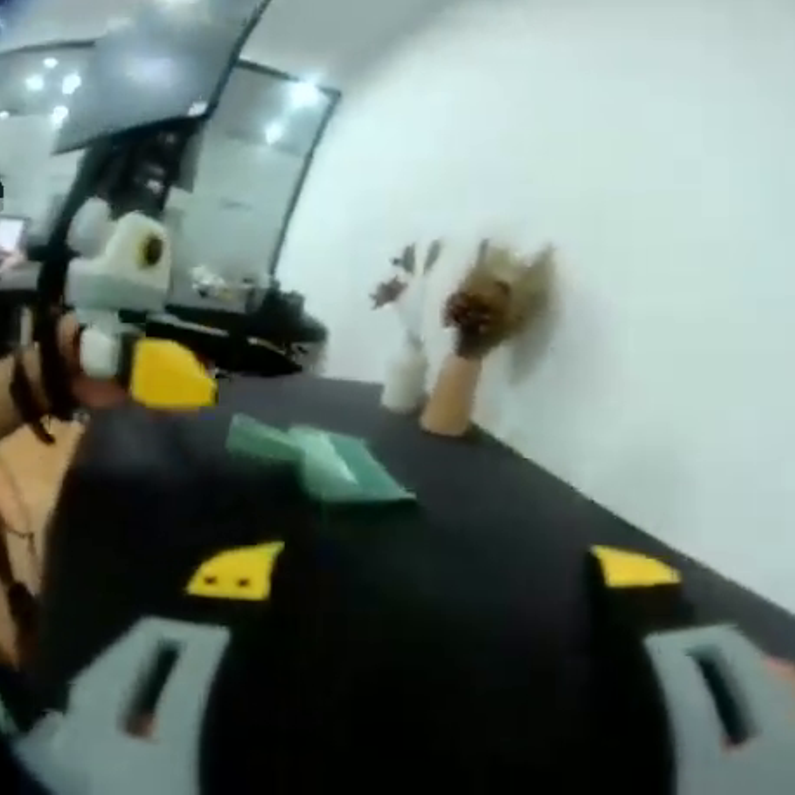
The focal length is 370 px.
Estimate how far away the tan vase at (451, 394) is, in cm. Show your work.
Actual span ~ 7.4 cm
Edge pixels: (432, 391), (475, 399)
Span in pixels = sqrt((475 - 432)**2 + (399 - 391)**2) = 44 px
Depth = focal length * actual span / span in pixels = 370 * 7.4 / 44 = 62.2 cm
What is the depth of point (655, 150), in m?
0.47
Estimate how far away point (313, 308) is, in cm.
154.6
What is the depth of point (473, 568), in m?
0.31
